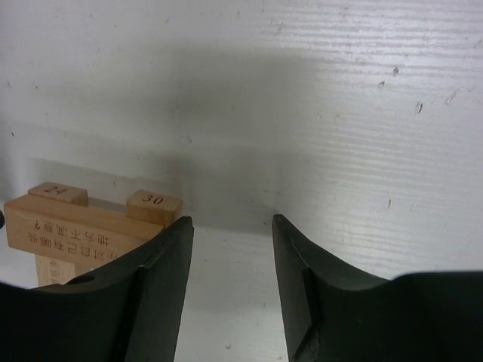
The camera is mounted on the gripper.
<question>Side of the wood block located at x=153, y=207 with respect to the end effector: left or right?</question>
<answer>Left</answer>
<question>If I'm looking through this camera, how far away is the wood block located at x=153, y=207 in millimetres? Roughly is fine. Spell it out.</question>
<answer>One hundred forty-three millimetres</answer>
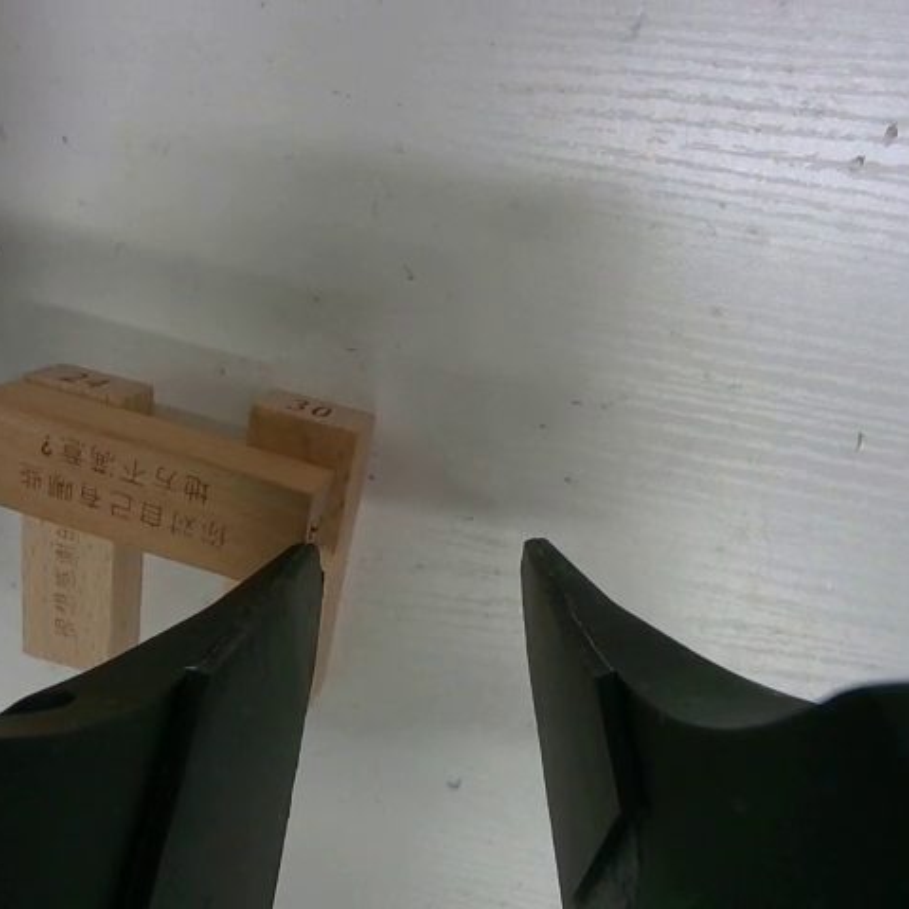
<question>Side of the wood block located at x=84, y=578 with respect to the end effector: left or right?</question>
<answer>Left</answer>
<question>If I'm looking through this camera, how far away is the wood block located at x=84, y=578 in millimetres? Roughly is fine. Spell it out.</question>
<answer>One hundred seventy-eight millimetres</answer>
